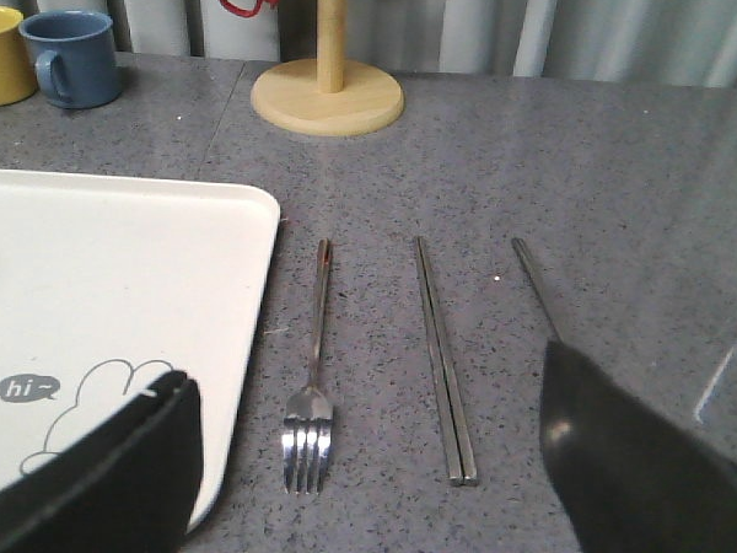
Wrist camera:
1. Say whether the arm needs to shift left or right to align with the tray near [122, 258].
left
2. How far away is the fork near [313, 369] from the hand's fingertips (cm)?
22.7 centimetres
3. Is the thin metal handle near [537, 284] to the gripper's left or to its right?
right
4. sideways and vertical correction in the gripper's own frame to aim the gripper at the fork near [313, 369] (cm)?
left 3.2 centimetres; down 11.4 centimetres
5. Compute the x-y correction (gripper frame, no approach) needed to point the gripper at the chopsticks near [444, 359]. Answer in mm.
right 42 millimetres; down 114 millimetres
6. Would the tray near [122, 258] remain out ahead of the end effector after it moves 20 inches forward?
no
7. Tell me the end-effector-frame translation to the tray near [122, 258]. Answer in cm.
left 16.3 centimetres; down 7.8 centimetres; forward 27.1 centimetres
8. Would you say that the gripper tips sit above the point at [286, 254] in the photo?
no
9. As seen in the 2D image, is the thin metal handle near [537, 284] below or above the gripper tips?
above
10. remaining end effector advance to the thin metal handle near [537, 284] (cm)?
27.1 centimetres
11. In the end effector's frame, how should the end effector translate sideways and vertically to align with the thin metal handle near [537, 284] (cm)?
right 11.1 centimetres; down 9.6 centimetres
